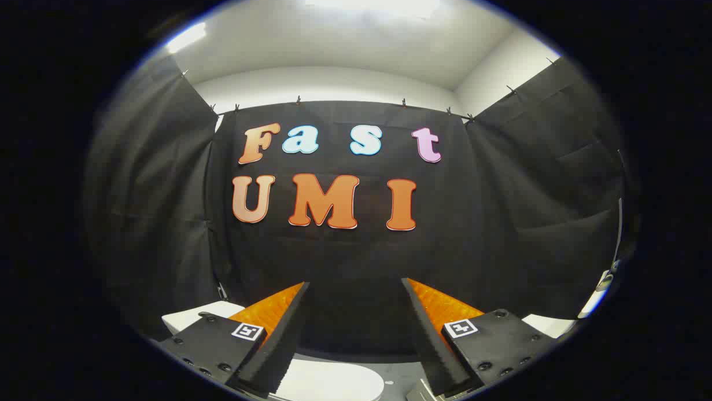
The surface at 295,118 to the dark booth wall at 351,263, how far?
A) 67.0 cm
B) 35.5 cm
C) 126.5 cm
C
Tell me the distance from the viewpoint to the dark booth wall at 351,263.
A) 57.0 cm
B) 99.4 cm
B
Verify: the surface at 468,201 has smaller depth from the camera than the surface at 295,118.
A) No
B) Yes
B
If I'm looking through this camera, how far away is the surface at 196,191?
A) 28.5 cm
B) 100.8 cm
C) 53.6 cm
B
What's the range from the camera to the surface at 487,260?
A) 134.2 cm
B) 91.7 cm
B
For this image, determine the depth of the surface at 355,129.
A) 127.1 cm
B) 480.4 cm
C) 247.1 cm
A
